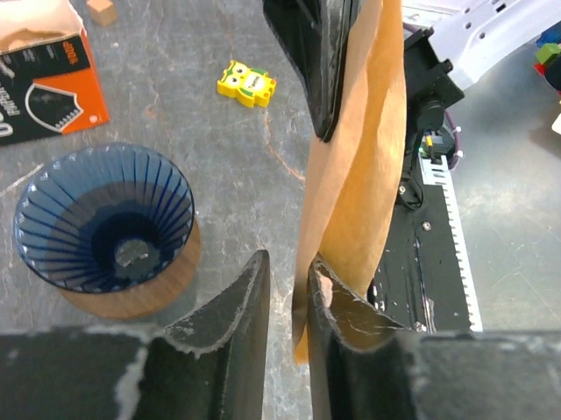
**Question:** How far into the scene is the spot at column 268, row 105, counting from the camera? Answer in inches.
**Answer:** 20.4 in

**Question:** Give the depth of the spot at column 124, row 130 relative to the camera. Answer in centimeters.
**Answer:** 46.4 cm

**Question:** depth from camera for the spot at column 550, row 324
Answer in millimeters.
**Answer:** 439 mm

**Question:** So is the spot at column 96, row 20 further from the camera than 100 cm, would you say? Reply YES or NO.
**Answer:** NO

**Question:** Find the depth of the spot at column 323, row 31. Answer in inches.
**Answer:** 5.3 in

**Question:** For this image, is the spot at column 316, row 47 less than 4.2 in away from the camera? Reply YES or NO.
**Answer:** NO

